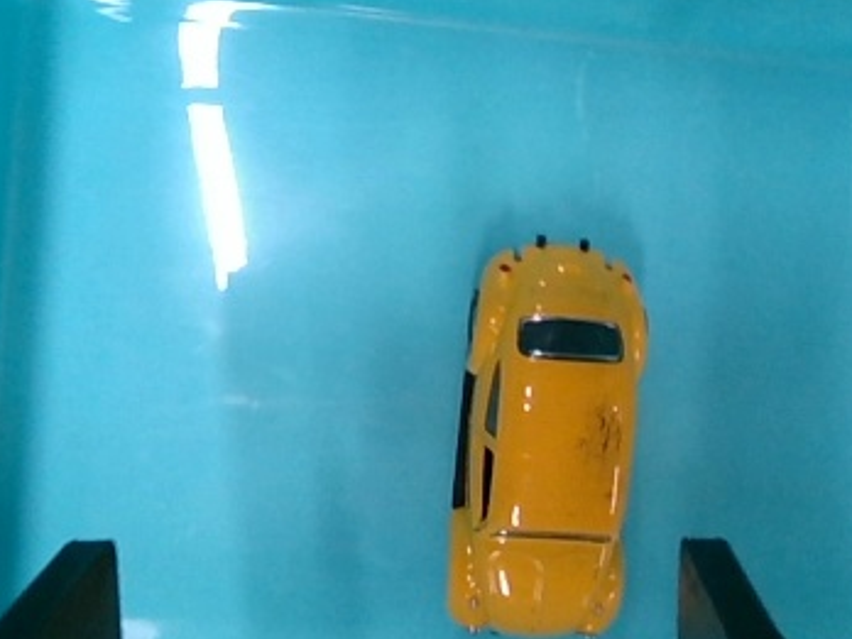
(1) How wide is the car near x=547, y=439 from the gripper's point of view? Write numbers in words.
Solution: Four centimetres
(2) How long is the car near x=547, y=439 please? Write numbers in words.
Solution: Nine centimetres
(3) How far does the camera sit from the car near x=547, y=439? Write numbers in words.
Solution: Twenty-one centimetres
